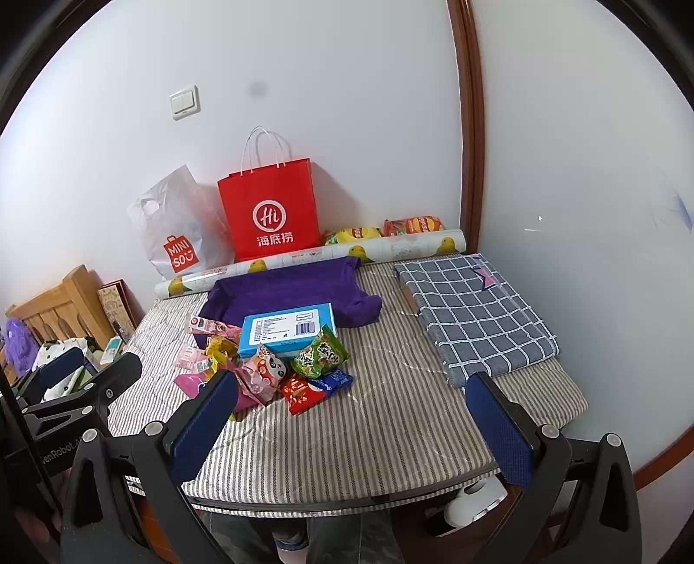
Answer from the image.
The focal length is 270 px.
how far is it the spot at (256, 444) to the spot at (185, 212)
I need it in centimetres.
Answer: Straight line: 55 centimetres.
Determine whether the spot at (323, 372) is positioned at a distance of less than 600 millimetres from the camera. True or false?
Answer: true
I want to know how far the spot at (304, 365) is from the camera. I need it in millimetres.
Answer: Maybe 368 millimetres.
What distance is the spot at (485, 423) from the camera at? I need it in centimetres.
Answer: The spot at (485, 423) sits about 9 centimetres away.
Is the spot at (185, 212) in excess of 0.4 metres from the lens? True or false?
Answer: true
